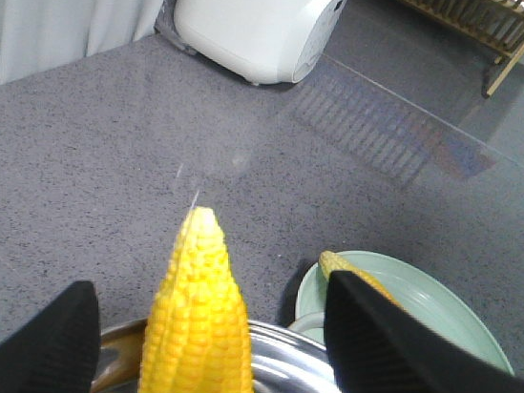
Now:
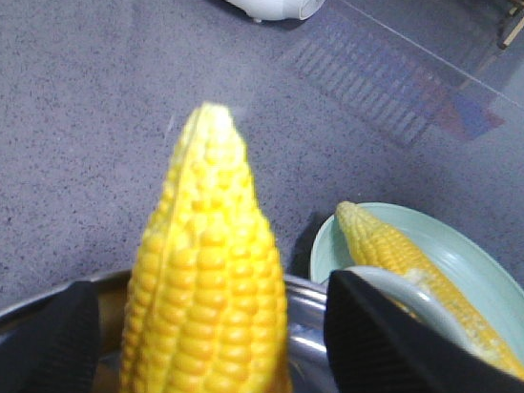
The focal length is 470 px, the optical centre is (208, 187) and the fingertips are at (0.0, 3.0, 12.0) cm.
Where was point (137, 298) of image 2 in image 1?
[151, 339]
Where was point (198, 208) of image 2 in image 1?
[191, 279]
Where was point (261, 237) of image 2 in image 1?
[232, 298]
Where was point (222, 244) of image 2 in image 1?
[206, 304]
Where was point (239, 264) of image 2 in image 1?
[216, 317]
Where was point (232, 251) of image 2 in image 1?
[212, 308]
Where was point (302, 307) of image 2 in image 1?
[267, 343]
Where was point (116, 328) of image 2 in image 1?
[132, 360]
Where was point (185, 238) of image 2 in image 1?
[182, 300]
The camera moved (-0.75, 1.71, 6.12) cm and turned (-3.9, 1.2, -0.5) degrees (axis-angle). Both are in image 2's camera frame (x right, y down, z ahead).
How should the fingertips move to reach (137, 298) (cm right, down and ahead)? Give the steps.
In image 1: (151, 339)
Lens distortion: small
Without the rotation = (151, 339) rotated by (3.9, -1.2, 0.5) degrees = (141, 304)
Disparity in y = 304 - 298 = 6 px, too small to triangulate
Depth by eye ~ 10.7 cm
Right of the camera = (x - centre x) * depth / focal length = (137 - 208) * 10.7 / 470 = -1.6 cm
Down from the camera = (y - centre y) * depth / focal length = (298 - 187) * 10.7 / 470 = 2.5 cm
Offset = (right, down, depth) - fingertips = (-1.6, 2.5, 10.7) - (0.0, 3.0, 12.0) = (-1.6, -0.5, -1.3) cm
Between the fingers? yes
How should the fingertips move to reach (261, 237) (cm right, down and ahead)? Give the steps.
In image 1: (232, 298)
Lens distortion: small
Without the rotation = (232, 298) rotated by (3.9, -1.2, 0.5) degrees = (221, 265)
Disparity in x = 221 - 261 = -40 px
Pixels from centre = 221 - 208 = 13 px
Depth = (focal length * move right - pixels from centre * move ahead) / disparity = (470 * (-0.75) - 13 * 6.12) / (-40) = (-352.5 - 79.56) / (-40) = -432.06 / (-40) = 10.8 cm
Right of the camera = (x - centre x) * depth / focal length = (261 - 208) * 10.8 / 470 = 1.2 cm
Down from the camera = (y - centre y) * depth / focal length = (237 - 187) * 10.8 / 470 = 1.1 cm
Offset = (right, down, depth) - fingertips = (1.2, 1.1, 10.8) - (0.0, 3.0, 12.0) = (1.2, -1.9, -1.2) cm
Between the fingers? no
